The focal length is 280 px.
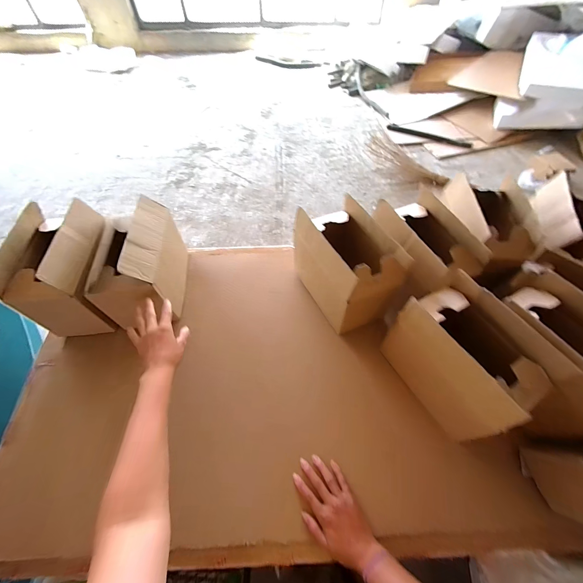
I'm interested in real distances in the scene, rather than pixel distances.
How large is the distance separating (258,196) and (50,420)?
1.845 metres

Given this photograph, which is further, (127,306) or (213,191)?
(213,191)

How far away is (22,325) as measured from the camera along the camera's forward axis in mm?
855

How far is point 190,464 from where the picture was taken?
2.069 feet

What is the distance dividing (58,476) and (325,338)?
24.39 inches

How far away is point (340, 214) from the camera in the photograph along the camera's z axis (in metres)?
0.628

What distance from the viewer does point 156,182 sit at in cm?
218.2

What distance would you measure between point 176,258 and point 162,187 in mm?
1733

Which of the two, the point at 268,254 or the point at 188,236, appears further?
the point at 188,236

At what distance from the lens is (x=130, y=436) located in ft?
1.263

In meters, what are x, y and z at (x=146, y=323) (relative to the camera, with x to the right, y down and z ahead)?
(-0.271, 0.059, 0.528)

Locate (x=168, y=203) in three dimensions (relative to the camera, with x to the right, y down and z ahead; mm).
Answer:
(-889, -643, 2059)

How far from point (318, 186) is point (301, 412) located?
186.7 cm

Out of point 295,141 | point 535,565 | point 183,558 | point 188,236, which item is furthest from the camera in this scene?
point 295,141

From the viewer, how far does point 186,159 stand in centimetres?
239.0

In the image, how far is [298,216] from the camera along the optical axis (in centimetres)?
59.2

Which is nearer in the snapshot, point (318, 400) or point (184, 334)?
point (184, 334)

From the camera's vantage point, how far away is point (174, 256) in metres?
0.723

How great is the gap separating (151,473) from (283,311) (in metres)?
0.466

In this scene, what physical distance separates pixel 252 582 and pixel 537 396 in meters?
1.034

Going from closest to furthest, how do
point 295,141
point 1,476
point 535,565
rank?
point 1,476
point 535,565
point 295,141

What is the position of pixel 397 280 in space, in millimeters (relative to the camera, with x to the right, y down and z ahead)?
(216, -22, 553)

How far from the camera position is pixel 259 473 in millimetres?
681
